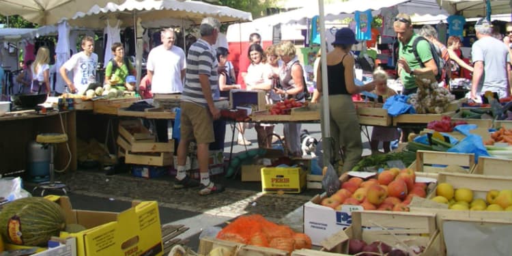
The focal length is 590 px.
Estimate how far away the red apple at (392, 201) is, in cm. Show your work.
Edge pixels: (385, 198), (400, 203)
Physical size ≈ 9.5 cm
Size in pixels = √((400 − 385)² + (203 − 198)²) = 16 px
Depth = focal length × physical size / size in pixels = 590 × 9.5 / 16 = 350.3 cm
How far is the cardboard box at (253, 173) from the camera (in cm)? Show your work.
Edge pixels: (241, 166), (264, 166)
Physical size ≈ 30.1 cm
Size in pixels = 264 − 241 = 23 px
Depth = focal length × physical size / size in pixels = 590 × 30.1 / 23 = 772.1 cm
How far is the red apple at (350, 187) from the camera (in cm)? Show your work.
Edge pixels: (342, 184), (357, 188)
Physical size ≈ 10.2 cm
Size in pixels = √((357 − 342)² + (188 − 184)²) = 16 px
Depth = focal length × physical size / size in pixels = 590 × 10.2 / 16 = 376.1 cm
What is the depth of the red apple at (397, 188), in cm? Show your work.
Edge pixels: (387, 189), (407, 189)
Physical size ≈ 12.5 cm
Size in pixels = 407 − 387 = 20 px
Depth = focal length × physical size / size in pixels = 590 × 12.5 / 20 = 368.8 cm
